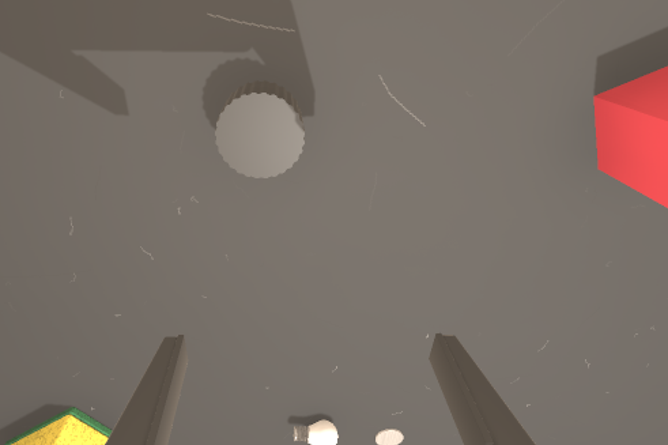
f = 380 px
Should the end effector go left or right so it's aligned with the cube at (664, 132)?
right
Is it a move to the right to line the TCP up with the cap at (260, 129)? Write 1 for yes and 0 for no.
0
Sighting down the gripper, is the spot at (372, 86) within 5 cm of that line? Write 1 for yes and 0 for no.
0
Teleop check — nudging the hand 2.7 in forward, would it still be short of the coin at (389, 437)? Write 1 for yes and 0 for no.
1
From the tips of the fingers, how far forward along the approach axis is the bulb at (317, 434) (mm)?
101 mm
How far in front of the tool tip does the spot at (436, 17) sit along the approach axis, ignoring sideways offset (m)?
0.116 m
